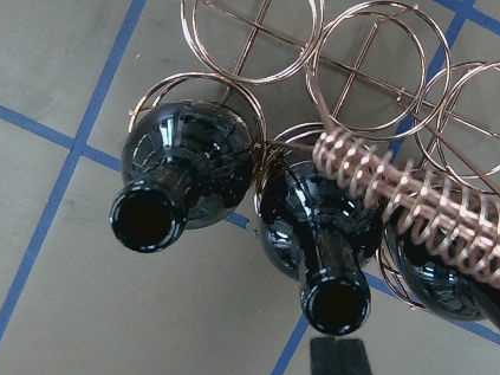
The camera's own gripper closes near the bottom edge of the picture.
Prompt: Figure out the three-component gripper-frame offset to the wine bottle at [187, 159]. I need it in m. Return JSON. Use signs: + is right and up and forward.
Response: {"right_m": -0.063, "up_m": 0.055, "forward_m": 0.099}

